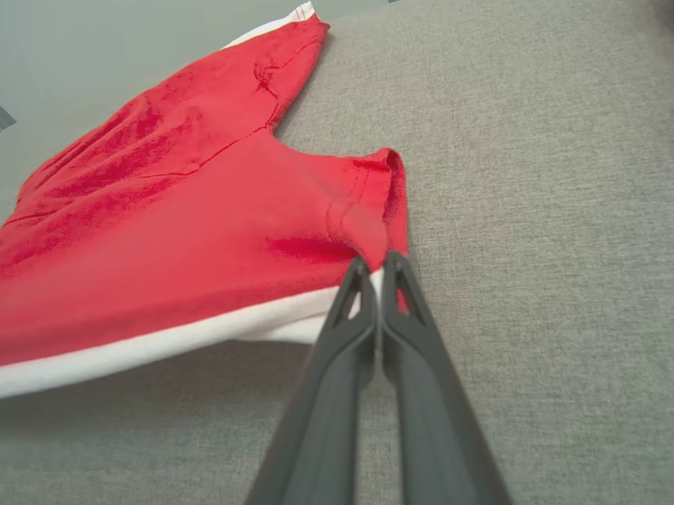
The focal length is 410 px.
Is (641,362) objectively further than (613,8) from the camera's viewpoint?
No

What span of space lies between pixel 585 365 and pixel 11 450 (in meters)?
0.283

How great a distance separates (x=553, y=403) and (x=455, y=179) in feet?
0.370

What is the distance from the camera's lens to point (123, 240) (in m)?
0.238

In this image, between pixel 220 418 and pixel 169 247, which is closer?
pixel 220 418

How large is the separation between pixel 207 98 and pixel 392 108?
158 millimetres

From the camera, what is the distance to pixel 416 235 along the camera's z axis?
197 millimetres

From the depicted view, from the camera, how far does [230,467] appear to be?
178 mm

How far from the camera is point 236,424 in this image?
18.5cm

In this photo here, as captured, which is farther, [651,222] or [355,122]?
[355,122]

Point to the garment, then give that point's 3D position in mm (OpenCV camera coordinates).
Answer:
(190, 243), at (-72, -5, 207)

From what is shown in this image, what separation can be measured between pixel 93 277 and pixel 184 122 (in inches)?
5.70

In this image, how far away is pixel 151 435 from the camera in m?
0.198

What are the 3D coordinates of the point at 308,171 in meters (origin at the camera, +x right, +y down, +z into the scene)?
(-0.015, -0.042, 0.214)

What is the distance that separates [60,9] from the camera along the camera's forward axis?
2.533ft

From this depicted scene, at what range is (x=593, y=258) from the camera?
0.530ft

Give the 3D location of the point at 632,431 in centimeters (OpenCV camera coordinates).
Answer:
(9.7, 5.9, 13.0)

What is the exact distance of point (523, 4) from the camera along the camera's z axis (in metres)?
0.293
